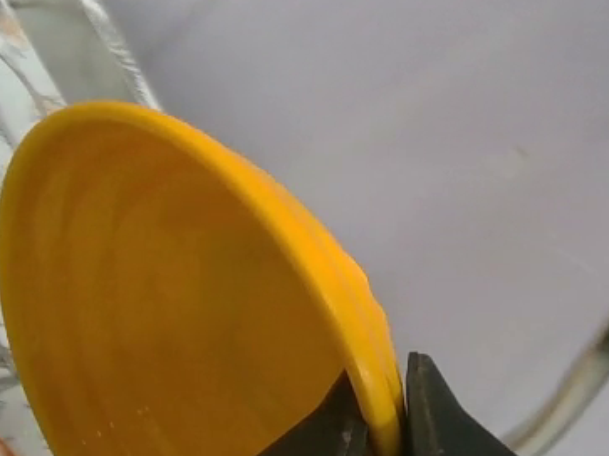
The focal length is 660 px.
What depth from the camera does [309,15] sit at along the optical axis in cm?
37.3

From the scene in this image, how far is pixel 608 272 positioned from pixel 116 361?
0.24m

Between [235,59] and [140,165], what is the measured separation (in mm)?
260

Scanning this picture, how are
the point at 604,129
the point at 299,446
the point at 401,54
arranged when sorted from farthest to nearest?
1. the point at 401,54
2. the point at 604,129
3. the point at 299,446

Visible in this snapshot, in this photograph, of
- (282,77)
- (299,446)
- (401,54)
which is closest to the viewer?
(299,446)

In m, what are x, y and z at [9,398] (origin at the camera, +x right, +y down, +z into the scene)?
(-0.101, 0.059, 0.238)

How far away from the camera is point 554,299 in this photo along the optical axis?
32.8cm

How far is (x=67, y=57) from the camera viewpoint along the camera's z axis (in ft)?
0.85

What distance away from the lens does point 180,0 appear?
0.41 m

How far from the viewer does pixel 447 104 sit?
34.1 centimetres

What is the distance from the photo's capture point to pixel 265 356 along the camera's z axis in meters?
0.17

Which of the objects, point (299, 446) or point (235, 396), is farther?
point (235, 396)

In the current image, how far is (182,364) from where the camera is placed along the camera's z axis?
0.605 ft

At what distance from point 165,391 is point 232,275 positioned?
0.137 ft

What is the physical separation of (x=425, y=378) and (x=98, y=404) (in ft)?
0.35

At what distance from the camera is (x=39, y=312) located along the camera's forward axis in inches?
7.17

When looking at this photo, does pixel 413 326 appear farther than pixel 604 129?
Yes

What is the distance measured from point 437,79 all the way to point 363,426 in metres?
0.27

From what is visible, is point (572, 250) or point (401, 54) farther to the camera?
point (401, 54)

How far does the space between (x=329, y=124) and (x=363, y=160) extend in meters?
0.03

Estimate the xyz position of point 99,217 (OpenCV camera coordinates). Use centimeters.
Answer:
(-5.0, -0.2, 17.1)

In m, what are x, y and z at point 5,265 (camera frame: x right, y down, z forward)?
(-0.074, 0.010, 0.175)

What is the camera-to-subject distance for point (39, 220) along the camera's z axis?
0.17 meters
